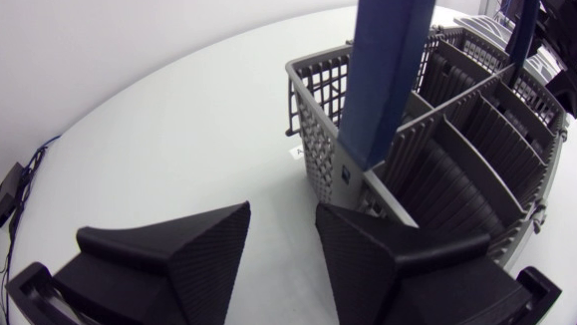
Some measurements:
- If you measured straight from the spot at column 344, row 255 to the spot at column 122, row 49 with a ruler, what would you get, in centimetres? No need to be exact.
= 54
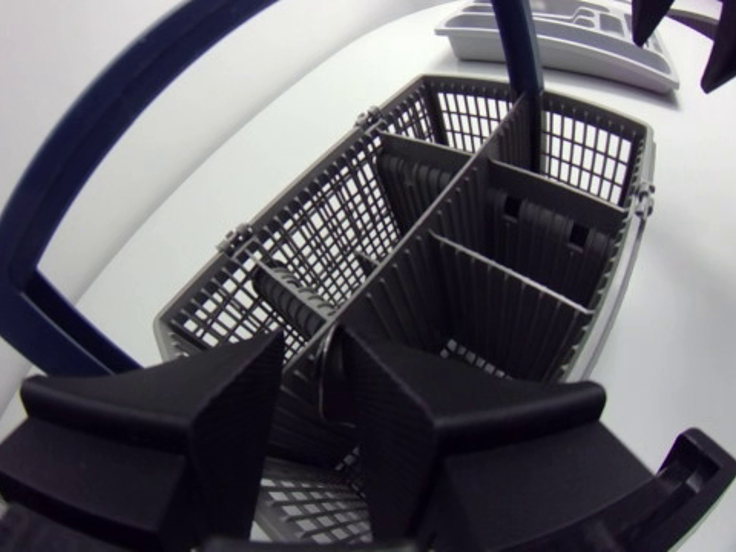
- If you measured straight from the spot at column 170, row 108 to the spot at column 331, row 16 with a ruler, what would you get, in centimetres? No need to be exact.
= 41
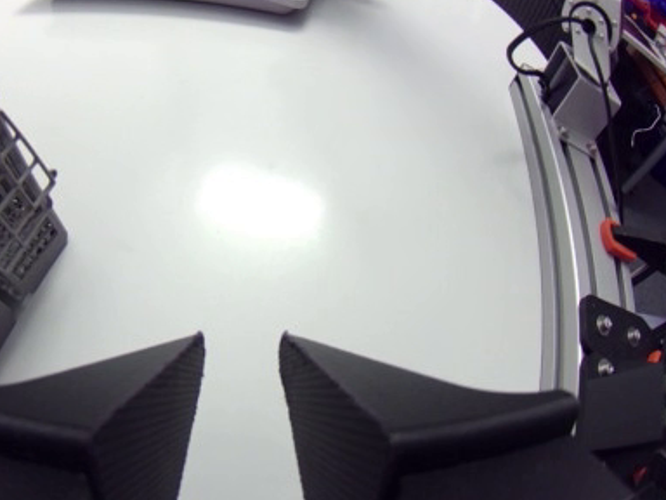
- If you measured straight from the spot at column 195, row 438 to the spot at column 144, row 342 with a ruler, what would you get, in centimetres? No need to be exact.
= 6
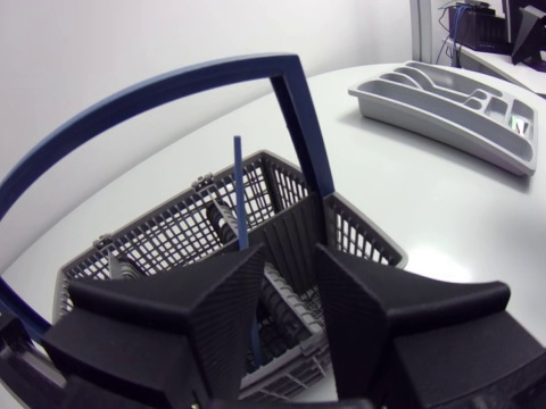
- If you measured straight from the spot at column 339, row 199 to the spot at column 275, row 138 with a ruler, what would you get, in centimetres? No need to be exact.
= 33
